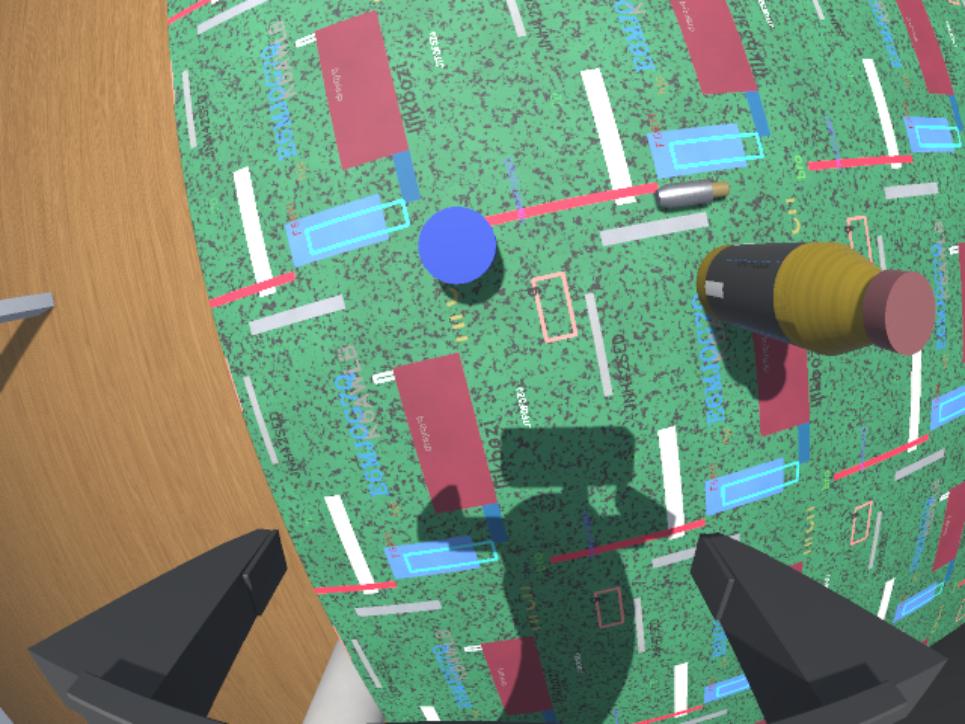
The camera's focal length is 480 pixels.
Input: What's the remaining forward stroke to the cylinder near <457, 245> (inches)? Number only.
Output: 6.5
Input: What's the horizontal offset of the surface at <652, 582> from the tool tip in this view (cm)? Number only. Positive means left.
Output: -12.4
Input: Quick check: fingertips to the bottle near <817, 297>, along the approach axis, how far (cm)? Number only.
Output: 7.7
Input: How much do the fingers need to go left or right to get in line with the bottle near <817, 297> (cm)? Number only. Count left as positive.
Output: -13.0
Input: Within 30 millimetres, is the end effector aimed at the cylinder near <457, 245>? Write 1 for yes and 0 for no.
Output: 0
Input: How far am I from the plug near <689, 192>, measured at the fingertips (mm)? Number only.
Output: 244
